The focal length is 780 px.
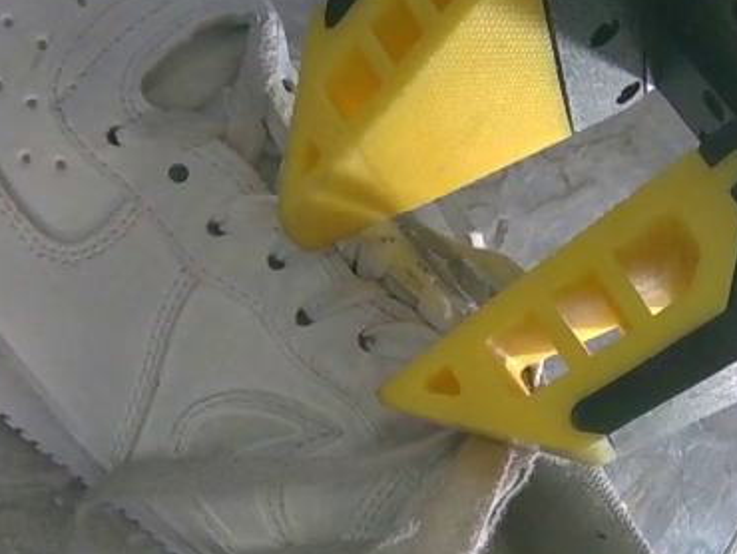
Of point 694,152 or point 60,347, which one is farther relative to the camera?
point 60,347

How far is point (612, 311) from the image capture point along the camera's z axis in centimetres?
10.8

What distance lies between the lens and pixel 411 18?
0.131 metres

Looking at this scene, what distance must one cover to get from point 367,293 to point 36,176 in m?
0.068

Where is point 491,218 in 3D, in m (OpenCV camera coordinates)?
(0.047, -0.022, 0.301)

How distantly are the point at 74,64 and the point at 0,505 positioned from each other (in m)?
0.108

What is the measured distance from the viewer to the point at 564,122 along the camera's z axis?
0.518ft

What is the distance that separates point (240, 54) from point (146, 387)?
72 mm

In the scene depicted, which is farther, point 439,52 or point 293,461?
point 293,461

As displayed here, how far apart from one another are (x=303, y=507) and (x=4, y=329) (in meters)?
0.074

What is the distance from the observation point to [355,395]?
151mm

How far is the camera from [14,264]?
0.162 m

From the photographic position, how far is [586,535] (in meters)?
0.187

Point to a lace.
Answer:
(447, 523)

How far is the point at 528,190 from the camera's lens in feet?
1.035

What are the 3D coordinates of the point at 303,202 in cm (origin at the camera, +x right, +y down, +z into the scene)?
(-1.1, -1.3, 13.9)

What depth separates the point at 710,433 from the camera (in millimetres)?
364

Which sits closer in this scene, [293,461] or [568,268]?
[568,268]
